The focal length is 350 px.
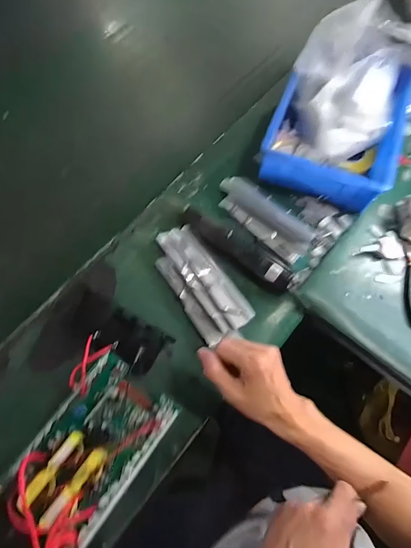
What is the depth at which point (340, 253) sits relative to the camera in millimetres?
572

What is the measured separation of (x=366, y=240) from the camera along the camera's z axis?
1.906ft

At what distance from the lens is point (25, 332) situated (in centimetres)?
50.0

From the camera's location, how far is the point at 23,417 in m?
0.455

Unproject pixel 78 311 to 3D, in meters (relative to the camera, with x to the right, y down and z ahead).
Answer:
(-0.184, 0.054, 0.509)

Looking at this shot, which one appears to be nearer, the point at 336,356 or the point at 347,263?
the point at 347,263

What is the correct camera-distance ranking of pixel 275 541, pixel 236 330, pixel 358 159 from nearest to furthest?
pixel 275 541 → pixel 236 330 → pixel 358 159

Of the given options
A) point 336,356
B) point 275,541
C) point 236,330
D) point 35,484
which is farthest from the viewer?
point 336,356

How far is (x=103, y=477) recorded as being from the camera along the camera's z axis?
397 mm

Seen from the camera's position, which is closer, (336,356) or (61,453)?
(61,453)

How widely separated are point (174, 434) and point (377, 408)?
0.806 metres

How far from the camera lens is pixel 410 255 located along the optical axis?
22.18 inches

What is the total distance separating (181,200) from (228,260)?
0.463 feet

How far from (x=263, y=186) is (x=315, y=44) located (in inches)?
9.76

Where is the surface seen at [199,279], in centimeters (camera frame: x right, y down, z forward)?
(-0.9, 0.8, 51.5)

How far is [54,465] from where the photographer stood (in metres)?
0.385

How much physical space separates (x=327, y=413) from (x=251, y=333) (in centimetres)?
73.4

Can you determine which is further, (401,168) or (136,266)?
(401,168)

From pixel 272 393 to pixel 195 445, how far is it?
1.190 ft

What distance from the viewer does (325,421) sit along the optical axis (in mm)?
405

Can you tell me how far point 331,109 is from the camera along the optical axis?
57.2cm

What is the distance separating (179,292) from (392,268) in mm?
340

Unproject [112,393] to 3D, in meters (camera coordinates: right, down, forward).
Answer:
(-0.117, 0.151, 0.441)
